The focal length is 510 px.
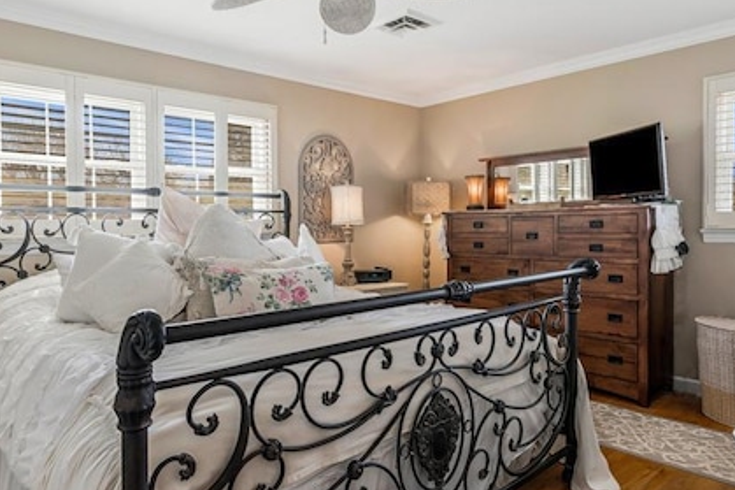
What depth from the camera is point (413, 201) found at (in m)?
5.14

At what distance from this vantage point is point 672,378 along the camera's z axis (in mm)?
4009

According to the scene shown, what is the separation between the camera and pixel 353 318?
2.48m

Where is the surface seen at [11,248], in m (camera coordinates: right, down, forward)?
(-2.13, 0.02, 2.91)

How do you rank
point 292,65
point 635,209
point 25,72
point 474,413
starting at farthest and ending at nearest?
1. point 292,65
2. point 635,209
3. point 25,72
4. point 474,413

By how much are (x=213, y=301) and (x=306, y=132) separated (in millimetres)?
2595

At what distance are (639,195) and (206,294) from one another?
9.94 feet

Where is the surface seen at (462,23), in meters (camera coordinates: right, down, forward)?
(0.61, -1.46, 3.45)

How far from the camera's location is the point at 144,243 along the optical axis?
2.26 metres

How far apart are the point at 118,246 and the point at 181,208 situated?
0.85 metres

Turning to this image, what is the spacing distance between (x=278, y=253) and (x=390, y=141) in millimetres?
2674

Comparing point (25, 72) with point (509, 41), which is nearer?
point (25, 72)

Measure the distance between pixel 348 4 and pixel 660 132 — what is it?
240cm

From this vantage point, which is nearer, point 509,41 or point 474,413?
point 474,413

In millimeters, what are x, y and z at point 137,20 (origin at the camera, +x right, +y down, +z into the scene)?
(-1480, -1440, 3168)

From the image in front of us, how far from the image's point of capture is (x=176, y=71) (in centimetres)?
362

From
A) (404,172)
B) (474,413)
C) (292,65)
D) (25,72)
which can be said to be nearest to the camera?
(474,413)

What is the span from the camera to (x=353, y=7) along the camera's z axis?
2.31 m

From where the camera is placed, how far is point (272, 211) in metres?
4.11

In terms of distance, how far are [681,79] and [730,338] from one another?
6.00 ft

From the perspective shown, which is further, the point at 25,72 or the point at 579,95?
the point at 579,95

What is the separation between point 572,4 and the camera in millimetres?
3206

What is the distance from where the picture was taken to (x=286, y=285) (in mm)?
2291
